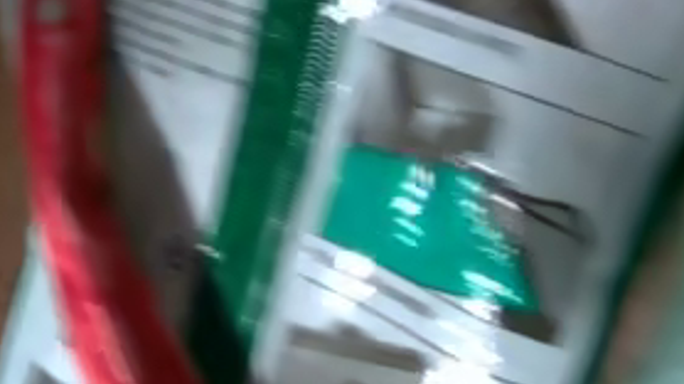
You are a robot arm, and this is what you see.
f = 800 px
<question>What depth does the camera see the spot at pixel 421,151 at (cm)? Round it.</question>
<answer>Roughly 14 cm</answer>
<question>what is distance of the spot at pixel 680,267 to the camera
Answer in cm. Round it.</question>
<answer>Roughly 13 cm</answer>
<question>Tell me the distance between the camera and the spot at pixel 230,188. Answer in cm. Round it.</question>
<answer>Roughly 16 cm</answer>
